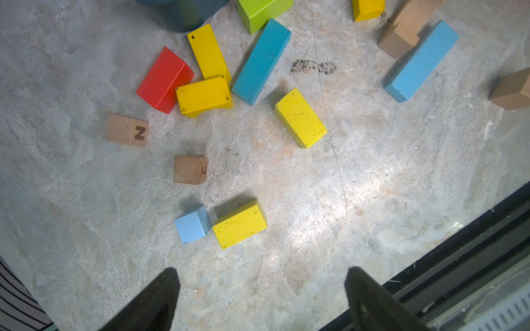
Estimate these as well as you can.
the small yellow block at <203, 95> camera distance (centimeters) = 20.5
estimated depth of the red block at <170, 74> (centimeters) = 20.3
